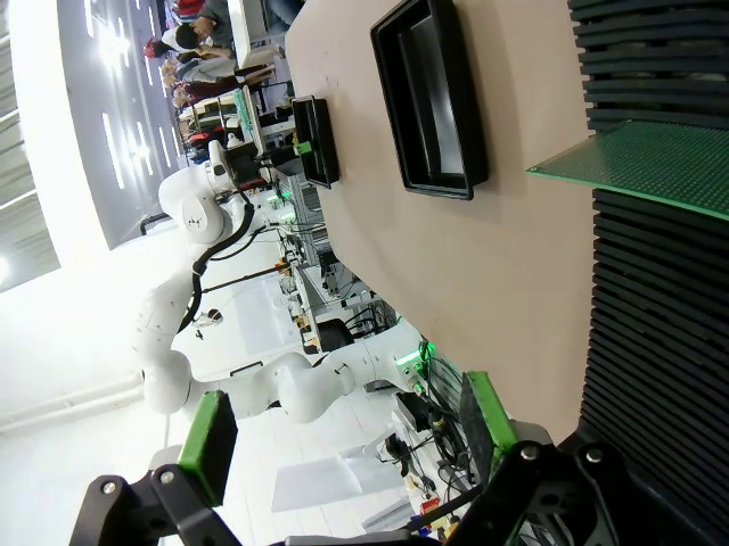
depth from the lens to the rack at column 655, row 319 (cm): 19
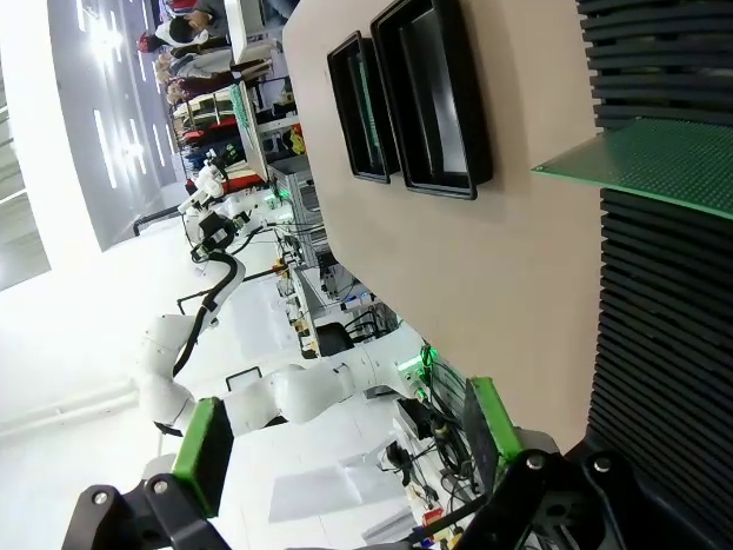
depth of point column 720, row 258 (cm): 15
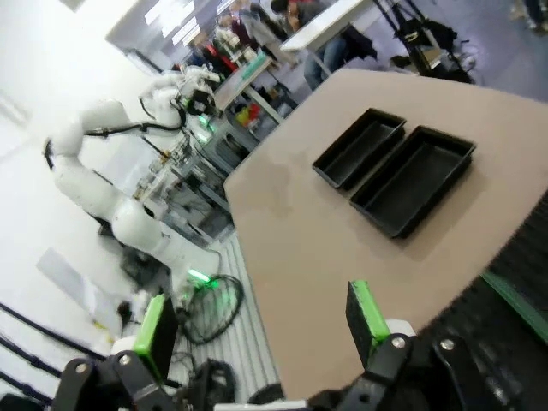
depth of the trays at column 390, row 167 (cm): 50
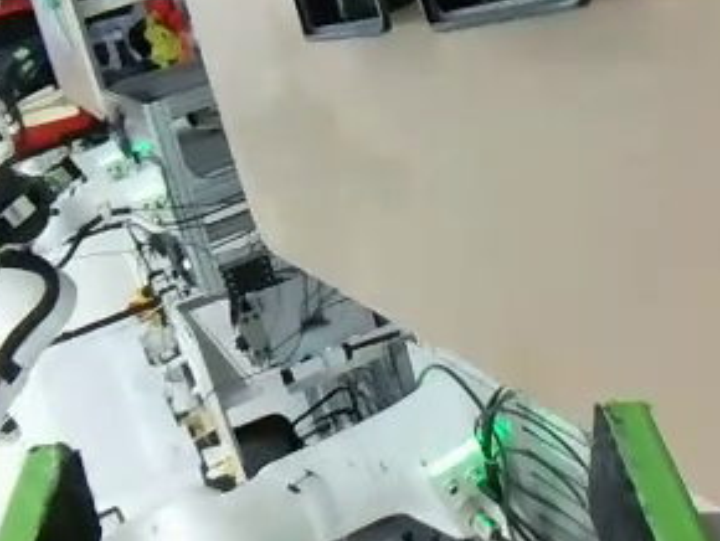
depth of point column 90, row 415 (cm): 261
